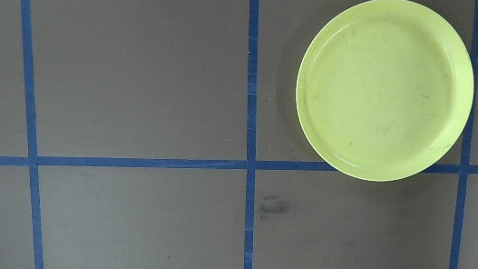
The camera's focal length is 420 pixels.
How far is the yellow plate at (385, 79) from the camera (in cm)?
43.9
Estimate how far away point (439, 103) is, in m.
0.453
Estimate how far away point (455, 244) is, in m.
0.483
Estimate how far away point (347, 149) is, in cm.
46.1
